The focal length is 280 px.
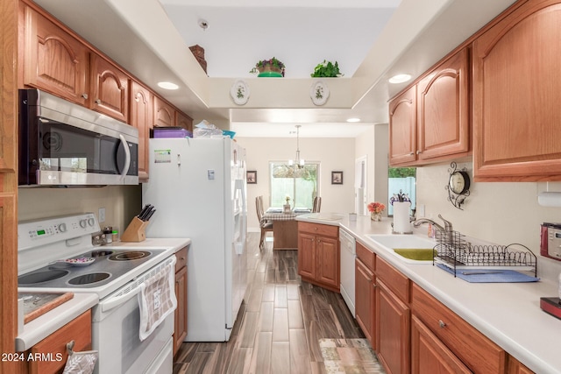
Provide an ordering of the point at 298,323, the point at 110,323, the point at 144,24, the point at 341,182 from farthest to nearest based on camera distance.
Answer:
the point at 341,182, the point at 298,323, the point at 144,24, the point at 110,323

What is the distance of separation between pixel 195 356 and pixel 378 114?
317 cm

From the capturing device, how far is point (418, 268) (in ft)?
5.00

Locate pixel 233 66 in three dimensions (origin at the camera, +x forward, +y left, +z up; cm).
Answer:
(355, 60, 156)

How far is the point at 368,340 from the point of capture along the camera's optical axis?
7.54ft

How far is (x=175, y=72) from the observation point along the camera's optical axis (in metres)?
2.13

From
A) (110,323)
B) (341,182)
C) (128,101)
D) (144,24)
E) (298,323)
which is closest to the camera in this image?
(110,323)

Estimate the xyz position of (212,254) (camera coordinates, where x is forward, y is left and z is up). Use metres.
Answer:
(2.43, 0.60, -0.59)

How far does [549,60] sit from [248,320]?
2.87 m

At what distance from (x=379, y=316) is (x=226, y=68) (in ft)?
10.7

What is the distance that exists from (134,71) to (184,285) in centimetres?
174

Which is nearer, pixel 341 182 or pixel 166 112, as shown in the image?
pixel 166 112

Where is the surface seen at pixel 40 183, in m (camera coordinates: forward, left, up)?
(1.18, 1.03, 0.02)

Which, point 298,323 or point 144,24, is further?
point 298,323

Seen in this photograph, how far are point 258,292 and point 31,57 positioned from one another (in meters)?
3.07

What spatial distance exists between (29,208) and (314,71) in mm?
2925

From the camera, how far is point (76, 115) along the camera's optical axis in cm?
140

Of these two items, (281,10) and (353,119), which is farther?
(353,119)

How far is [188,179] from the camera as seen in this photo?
243 centimetres

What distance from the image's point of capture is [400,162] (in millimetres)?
2418

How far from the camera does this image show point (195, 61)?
103 inches

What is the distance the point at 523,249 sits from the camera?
1.52 m

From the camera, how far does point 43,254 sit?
1589mm
